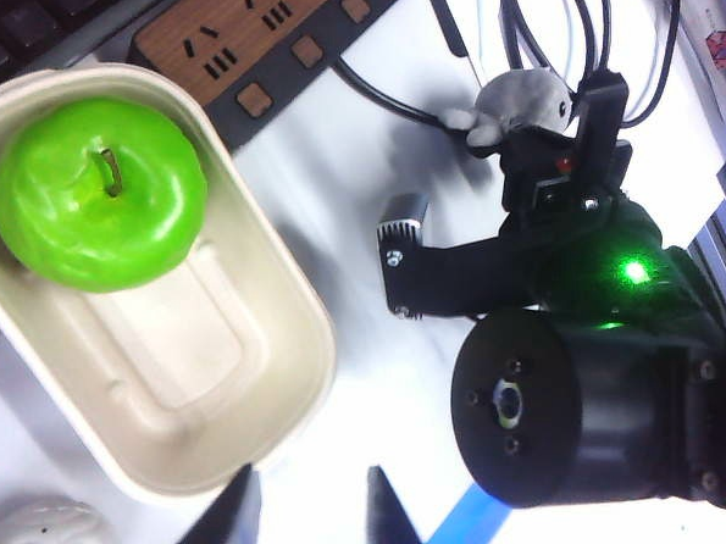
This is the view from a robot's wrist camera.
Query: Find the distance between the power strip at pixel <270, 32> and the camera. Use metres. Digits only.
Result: 0.288
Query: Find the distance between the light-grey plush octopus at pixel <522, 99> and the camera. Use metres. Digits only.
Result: 0.325
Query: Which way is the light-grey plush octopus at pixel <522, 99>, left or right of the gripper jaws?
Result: right
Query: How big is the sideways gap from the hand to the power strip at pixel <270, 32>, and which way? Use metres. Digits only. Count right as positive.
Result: -0.043
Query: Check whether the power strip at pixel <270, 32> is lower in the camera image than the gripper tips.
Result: no
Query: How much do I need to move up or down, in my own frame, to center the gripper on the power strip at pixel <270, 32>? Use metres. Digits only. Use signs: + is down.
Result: -0.040
